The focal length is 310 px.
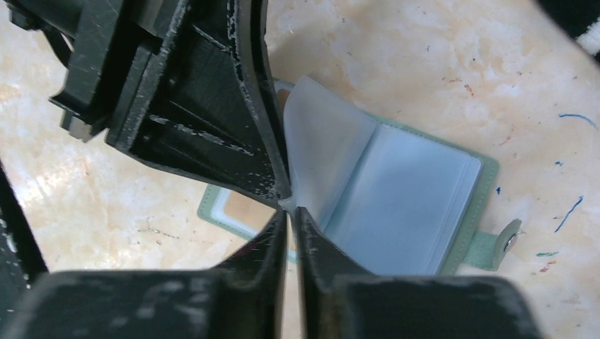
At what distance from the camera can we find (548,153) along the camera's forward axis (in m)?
0.174

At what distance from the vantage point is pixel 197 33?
10.8 cm

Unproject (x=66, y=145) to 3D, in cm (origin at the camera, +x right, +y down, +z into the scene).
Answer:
(-17.6, -2.0, 22.8)

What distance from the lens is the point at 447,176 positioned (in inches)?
6.76

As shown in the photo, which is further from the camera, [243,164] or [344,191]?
[344,191]

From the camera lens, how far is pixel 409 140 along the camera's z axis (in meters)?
0.178

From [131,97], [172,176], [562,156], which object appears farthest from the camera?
[172,176]

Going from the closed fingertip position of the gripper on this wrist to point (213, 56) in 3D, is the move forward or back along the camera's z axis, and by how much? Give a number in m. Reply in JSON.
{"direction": "back", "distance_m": 0.036}

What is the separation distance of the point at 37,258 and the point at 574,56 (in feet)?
1.268

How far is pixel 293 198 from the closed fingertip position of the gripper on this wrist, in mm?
13

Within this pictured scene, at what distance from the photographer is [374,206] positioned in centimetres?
18.2

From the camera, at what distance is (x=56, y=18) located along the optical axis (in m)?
0.106

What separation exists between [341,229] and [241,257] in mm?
108

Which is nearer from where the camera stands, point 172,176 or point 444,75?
point 444,75

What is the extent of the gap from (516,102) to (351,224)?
0.120m

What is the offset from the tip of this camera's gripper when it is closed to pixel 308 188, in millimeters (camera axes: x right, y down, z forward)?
(9, -10, 36)

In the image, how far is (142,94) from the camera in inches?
4.33

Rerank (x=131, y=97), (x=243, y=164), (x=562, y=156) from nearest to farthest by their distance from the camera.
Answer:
1. (x=131, y=97)
2. (x=243, y=164)
3. (x=562, y=156)

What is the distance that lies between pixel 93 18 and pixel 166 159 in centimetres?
6.0

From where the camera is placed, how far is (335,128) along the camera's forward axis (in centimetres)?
18.6

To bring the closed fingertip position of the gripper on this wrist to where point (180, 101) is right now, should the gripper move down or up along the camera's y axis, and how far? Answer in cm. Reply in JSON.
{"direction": "up", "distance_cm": 4.9}

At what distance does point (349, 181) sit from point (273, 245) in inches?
3.94

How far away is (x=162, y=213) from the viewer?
8.43 inches

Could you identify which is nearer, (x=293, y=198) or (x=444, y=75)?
(x=293, y=198)

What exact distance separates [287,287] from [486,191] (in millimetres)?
136

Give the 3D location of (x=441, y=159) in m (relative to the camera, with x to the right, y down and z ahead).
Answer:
(0.080, -0.007, 0.173)

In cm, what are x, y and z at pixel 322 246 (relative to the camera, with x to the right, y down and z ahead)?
(0.7, 2.3, 9.5)
